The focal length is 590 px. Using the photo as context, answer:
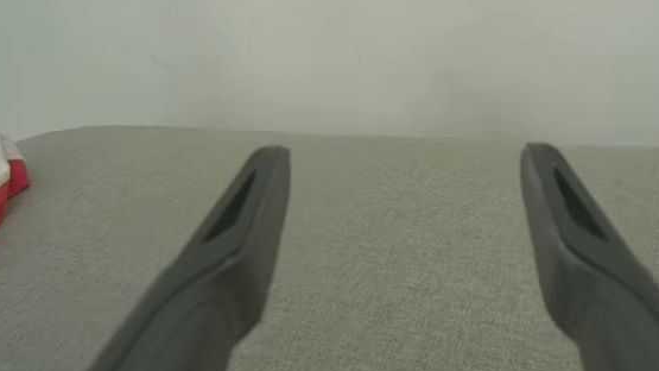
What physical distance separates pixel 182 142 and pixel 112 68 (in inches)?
12.31

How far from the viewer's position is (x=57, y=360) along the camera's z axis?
292mm

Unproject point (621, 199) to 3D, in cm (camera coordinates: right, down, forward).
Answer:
(15.6, 0.9, 29.8)

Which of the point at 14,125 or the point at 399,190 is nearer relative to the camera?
the point at 399,190

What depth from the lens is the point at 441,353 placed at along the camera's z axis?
237mm

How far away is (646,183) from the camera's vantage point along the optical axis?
1.011ft

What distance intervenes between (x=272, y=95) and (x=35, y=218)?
0.289m

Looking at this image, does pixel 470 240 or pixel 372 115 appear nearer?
pixel 470 240

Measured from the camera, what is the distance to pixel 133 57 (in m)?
0.729

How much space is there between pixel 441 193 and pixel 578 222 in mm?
255

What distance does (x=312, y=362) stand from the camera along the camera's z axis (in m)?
0.250

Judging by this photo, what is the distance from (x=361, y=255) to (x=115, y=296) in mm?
124

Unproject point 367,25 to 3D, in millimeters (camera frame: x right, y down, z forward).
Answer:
(36, -154, 552)

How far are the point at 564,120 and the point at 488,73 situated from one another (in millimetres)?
82

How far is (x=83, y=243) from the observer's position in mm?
378

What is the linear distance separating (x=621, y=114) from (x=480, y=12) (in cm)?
15.4

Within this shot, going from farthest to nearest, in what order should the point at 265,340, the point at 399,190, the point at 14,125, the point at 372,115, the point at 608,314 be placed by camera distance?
the point at 14,125 → the point at 372,115 → the point at 399,190 → the point at 265,340 → the point at 608,314

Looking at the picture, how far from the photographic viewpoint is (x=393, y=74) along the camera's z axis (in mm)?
566

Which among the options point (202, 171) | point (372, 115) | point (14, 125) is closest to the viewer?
point (202, 171)

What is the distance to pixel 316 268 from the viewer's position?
0.982 feet

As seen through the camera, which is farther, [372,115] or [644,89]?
[372,115]

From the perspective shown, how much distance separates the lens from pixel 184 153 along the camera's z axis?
0.472m

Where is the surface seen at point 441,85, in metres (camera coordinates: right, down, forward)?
(0.106, -0.096, 0.546)
